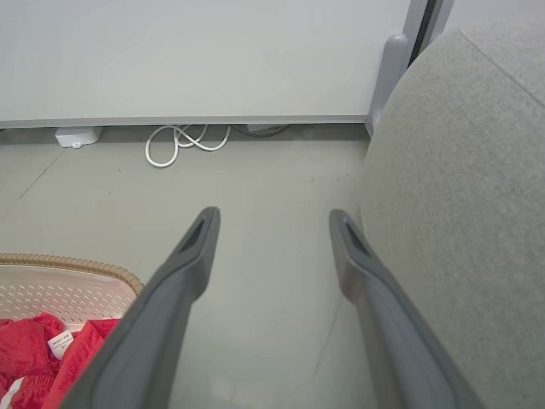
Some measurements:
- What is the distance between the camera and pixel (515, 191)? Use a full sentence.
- From the look of it, pixel (515, 191) is 5.1 inches from the camera.
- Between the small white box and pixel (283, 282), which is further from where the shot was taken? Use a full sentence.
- Of pixel (283, 282) and the small white box, the camera is farther from the small white box.
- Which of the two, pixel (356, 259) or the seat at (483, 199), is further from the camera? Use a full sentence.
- As for pixel (356, 259) and the seat at (483, 199), the farther away is the seat at (483, 199).
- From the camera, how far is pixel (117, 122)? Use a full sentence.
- The distance from the camera to pixel (117, 122) is 24.7 inches.
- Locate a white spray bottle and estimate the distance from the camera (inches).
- I don't see any white spray bottle in this image.
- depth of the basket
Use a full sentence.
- Looking through the camera, the basket is about 11.5 inches away.
